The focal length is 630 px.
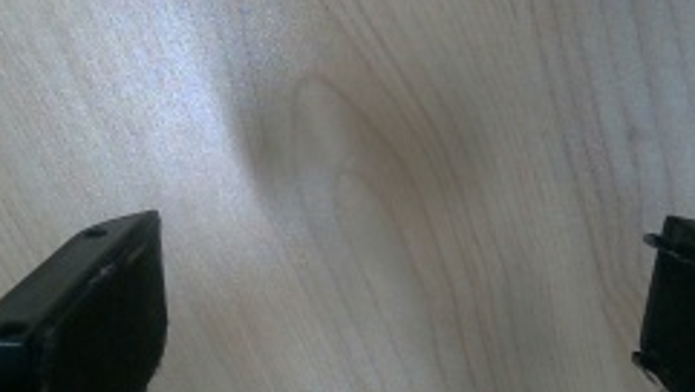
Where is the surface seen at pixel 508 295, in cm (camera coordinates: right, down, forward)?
(3.8, 2.4, 14.7)

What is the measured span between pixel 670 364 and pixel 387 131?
7.0 cm

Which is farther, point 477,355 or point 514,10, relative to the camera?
point 477,355

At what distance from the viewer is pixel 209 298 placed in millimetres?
149

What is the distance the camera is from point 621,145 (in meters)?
0.137

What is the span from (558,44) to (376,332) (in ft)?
0.251

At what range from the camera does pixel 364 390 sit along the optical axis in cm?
15.5

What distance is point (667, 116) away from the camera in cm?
13.5

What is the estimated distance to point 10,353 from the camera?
61 mm

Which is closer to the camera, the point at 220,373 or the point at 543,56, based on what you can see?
the point at 543,56

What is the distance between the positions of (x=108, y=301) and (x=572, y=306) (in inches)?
4.32

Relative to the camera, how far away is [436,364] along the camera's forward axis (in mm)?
153

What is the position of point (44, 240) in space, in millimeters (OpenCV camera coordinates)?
(-71, 10, 145)

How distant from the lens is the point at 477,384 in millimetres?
154

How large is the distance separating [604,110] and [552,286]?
42 millimetres

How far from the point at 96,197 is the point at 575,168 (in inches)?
4.22

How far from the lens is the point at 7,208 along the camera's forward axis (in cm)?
14.3

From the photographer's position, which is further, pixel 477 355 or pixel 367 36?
pixel 477 355

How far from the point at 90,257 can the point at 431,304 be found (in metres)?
0.088

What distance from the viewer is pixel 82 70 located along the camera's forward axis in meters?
0.134

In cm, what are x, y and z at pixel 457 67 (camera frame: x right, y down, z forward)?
(2.3, -2.7, 13.2)
